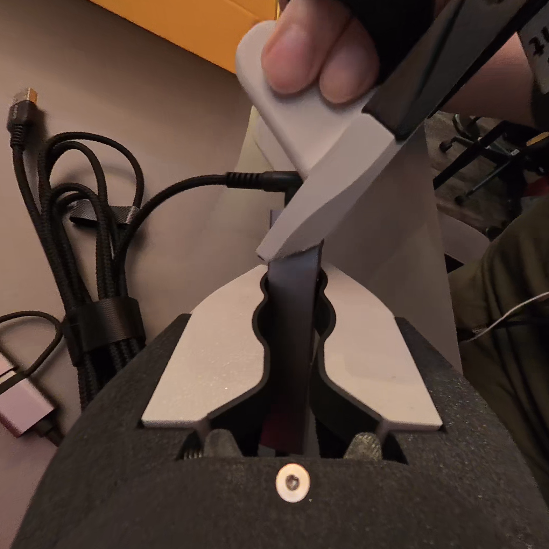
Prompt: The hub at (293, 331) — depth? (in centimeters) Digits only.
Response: 11.4

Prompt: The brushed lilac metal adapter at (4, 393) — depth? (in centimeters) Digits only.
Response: 12.7

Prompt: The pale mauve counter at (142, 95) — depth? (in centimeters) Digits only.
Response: 21.6

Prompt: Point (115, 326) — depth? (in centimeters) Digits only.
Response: 13.6

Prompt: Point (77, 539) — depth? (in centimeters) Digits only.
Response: 4.3

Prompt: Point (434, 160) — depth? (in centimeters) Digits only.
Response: 164.3

